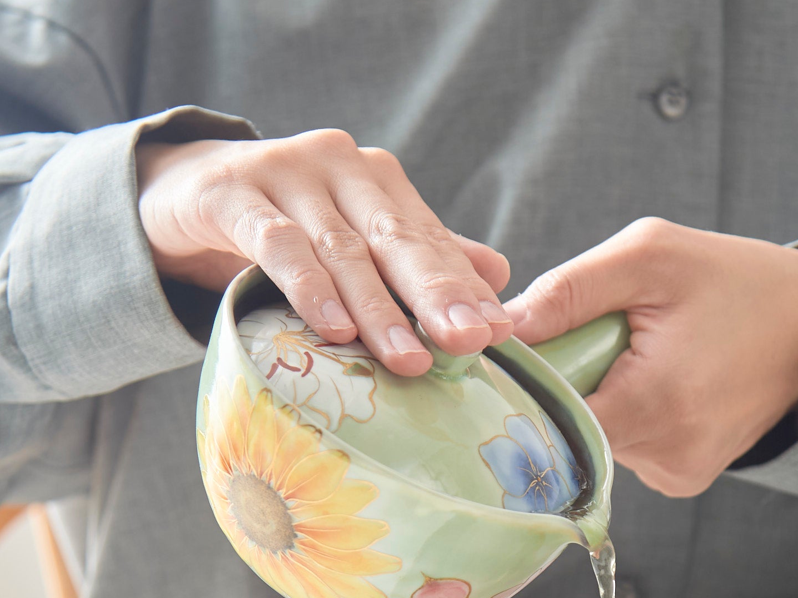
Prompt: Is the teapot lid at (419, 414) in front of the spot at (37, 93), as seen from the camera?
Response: Yes

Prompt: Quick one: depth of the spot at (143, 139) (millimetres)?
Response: ~630 millimetres

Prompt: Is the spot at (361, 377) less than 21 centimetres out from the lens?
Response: No

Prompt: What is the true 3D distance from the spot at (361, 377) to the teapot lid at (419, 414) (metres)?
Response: ~0.019 metres

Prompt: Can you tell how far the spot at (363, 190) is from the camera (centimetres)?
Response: ~53.8 centimetres

